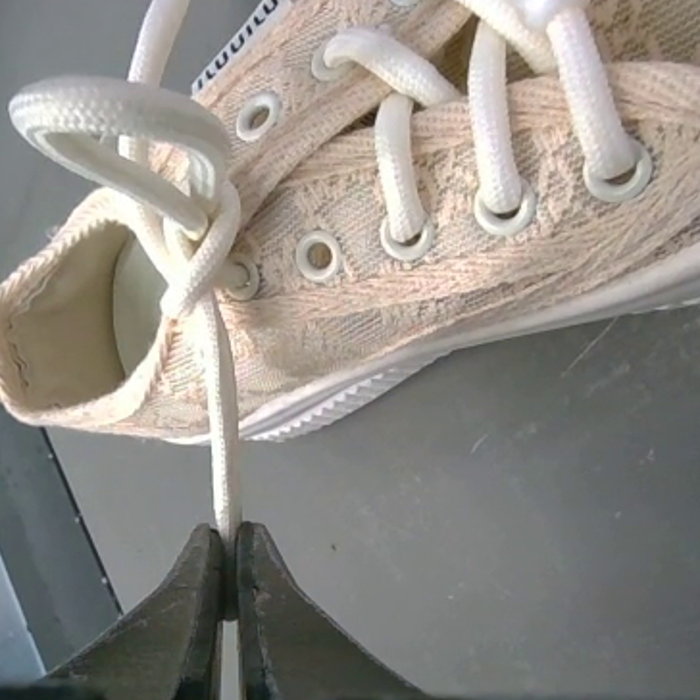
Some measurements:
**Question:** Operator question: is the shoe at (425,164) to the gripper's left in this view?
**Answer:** nope

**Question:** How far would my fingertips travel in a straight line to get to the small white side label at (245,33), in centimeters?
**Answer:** 9.9 centimeters

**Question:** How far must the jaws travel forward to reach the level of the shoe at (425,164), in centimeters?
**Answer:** 2.8 centimeters

